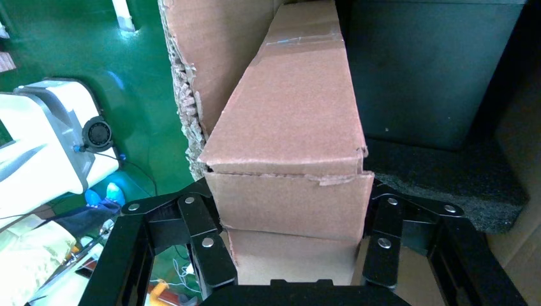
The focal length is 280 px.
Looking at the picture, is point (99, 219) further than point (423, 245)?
Yes

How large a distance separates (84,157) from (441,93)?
1.818 meters

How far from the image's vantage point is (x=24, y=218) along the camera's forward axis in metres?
1.503

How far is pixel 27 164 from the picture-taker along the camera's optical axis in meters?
1.382

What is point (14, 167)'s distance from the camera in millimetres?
1332

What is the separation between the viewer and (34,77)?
5.670 feet

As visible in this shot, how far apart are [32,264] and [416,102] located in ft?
5.965

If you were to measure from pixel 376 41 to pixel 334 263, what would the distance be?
311 millimetres

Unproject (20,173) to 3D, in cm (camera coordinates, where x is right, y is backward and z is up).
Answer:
(-123.6, -135.5, -8.2)

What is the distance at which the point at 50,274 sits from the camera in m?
1.398

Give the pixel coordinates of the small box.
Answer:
(293, 134)

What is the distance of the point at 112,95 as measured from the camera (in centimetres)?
154.7

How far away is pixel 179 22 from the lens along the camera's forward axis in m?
0.173

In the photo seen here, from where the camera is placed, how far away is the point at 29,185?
140.4cm

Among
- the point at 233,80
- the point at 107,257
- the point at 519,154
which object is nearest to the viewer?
the point at 107,257

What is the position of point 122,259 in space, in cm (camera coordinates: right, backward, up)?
(-4.8, -9.0, -3.4)

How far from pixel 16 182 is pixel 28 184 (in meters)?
0.058

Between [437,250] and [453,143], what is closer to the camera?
[437,250]
